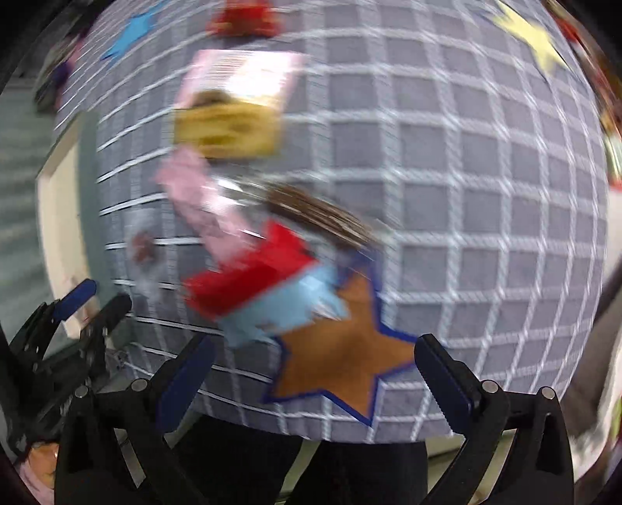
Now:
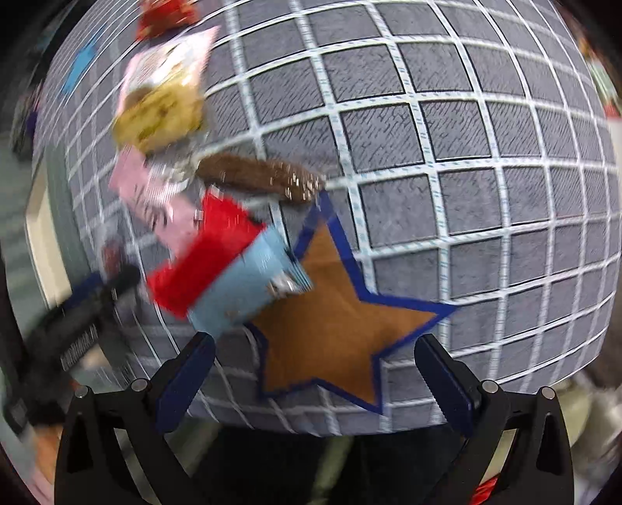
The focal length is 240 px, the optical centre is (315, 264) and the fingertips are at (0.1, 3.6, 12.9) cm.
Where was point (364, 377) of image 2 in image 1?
[364, 392]
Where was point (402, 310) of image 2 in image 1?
[408, 344]
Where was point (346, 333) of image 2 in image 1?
[359, 356]
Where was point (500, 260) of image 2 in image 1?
[488, 316]
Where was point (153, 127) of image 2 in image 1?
[222, 137]
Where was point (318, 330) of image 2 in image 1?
[336, 351]
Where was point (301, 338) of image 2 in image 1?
[320, 355]
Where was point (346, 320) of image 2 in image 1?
[361, 345]
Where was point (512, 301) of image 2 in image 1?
[491, 350]
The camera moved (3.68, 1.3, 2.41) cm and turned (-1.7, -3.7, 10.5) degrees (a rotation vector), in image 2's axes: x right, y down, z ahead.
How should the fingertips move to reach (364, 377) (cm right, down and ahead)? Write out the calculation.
In image 1: (364, 392)
Lens distortion: too large to triangulate
Depth by eye ~ 15.3 cm
Right of the camera ~ 3.5 cm
Down from the camera ~ 8.0 cm
From the fingertips = (right, down, depth) - fingertips = (3.5, 8.0, 15.3) - (0.1, 3.6, 12.9) = (3.4, 4.4, 2.4) cm
Between the fingers? no
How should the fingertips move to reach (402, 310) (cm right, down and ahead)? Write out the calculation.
In image 1: (408, 344)
Lens distortion: too large to triangulate
Depth by eye ~ 13.2 cm
Right of the camera ~ 5.1 cm
Down from the camera ~ 2.7 cm
From the fingertips = (right, down, depth) - fingertips = (5.1, 2.7, 13.2) - (0.1, 3.6, 12.9) = (5.0, -0.9, 0.3) cm
Between the fingers? maybe
